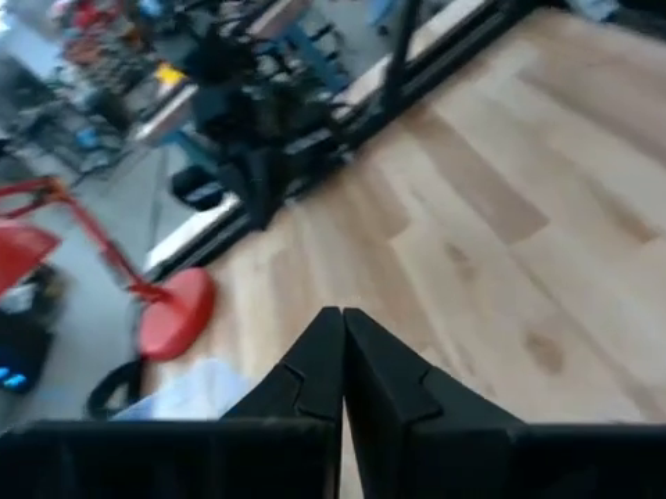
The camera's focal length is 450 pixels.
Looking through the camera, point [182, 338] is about 62 cm away.
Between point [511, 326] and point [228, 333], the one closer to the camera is point [511, 326].
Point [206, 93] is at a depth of 42 cm.
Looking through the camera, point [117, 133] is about 526 cm away.
